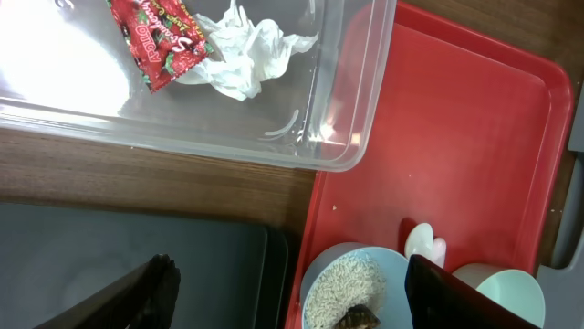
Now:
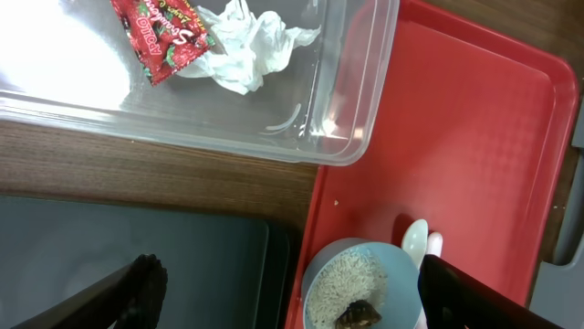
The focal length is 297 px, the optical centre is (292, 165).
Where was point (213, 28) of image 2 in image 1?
[211, 36]
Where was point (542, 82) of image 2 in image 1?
[537, 87]
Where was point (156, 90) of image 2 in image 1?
[155, 97]
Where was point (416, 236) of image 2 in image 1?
[418, 240]
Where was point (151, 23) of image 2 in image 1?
[151, 31]
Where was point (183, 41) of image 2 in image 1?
[182, 48]
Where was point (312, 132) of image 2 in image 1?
[310, 138]
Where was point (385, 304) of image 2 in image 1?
[384, 309]
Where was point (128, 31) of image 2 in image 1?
[127, 39]
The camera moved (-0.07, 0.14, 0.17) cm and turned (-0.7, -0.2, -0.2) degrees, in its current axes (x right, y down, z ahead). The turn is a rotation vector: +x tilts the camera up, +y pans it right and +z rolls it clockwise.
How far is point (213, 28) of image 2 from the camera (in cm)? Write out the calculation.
Match in image 1: (211, 36)
Lens distortion: small
Without the rotation = (211, 36) rotated by (0.7, 0.2, 0.2) degrees = (212, 32)
Parallax in y = 32 - 28 = 4 px, too small to triangulate
Depth by eye ≈ 22.0 cm
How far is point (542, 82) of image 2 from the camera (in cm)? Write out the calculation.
Match in image 1: (537, 87)
Lens distortion: small
Without the rotation = (537, 87) rotated by (0.7, 0.2, 0.2) degrees = (540, 84)
Parallax in x = 540 - 542 = -2 px, too small to triangulate
Depth by eye ≈ 34.6 cm
